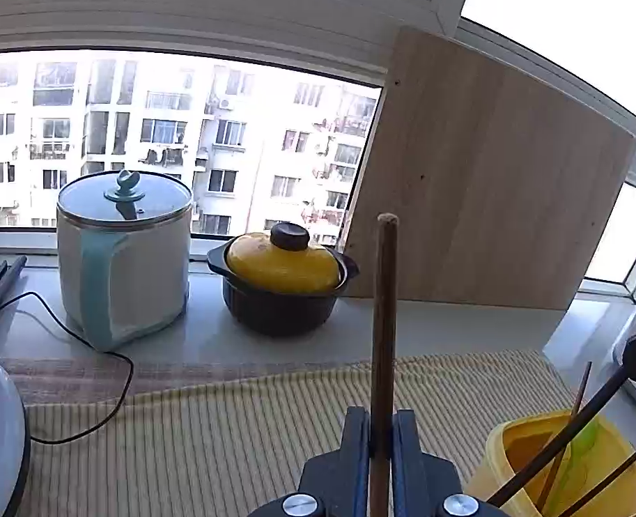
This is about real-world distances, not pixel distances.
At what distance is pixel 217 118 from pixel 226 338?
32.1cm

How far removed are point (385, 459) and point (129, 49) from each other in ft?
1.945

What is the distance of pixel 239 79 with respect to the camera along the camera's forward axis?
0.585 meters

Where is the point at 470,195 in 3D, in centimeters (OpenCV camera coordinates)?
(23.7, -10.4, 64.5)

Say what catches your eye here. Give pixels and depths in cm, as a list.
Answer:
- brown chopstick (386,318): 10.5 cm
- striped cloth (180,471): 33.4 cm
- yellow cup (570,486): 29.1 cm

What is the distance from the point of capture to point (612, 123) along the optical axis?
0.648 m

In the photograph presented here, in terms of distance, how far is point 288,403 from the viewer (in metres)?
0.438

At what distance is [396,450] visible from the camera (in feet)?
0.308

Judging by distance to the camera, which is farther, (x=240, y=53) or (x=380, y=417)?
(x=240, y=53)

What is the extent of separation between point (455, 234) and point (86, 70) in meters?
0.628

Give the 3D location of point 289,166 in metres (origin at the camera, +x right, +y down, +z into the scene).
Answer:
(-0.047, -0.146, 0.671)

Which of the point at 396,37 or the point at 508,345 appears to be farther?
the point at 508,345

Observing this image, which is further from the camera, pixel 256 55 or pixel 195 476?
pixel 256 55

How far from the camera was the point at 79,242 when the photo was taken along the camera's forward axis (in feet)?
1.272

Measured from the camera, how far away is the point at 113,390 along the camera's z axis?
0.395 metres

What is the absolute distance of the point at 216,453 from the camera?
1.180 ft

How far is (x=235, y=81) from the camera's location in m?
0.584

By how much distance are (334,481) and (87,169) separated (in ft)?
2.119
